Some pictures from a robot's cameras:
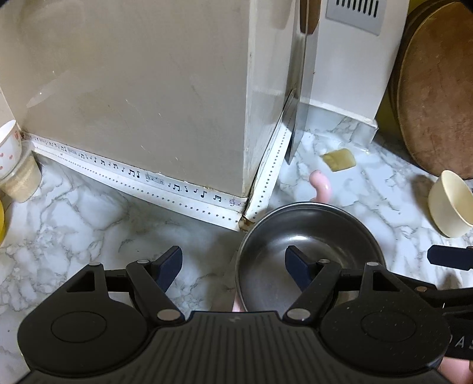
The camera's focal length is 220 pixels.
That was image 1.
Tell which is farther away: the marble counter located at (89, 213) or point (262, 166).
The marble counter located at (89, 213).
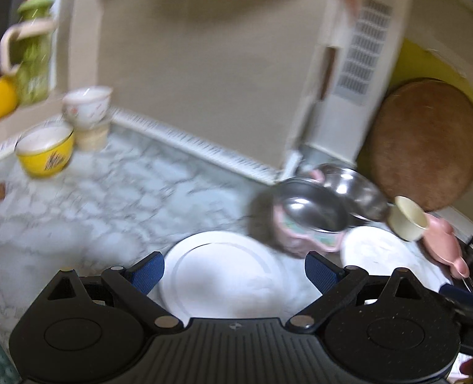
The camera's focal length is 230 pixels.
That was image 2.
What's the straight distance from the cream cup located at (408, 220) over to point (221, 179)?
41.5cm.
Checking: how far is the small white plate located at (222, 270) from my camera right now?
29.0cm.
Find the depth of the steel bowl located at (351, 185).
50.0cm.
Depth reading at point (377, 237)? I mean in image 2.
37.9cm.
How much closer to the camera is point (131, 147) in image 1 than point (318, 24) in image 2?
4.8cm.
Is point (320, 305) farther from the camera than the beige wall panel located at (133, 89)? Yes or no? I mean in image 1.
No.
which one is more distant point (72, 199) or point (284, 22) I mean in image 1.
Point (72, 199).
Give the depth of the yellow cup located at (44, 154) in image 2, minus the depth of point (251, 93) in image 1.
18.0cm.
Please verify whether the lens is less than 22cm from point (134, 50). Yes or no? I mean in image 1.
Yes.
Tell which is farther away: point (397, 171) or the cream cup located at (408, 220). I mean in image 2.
Point (397, 171).
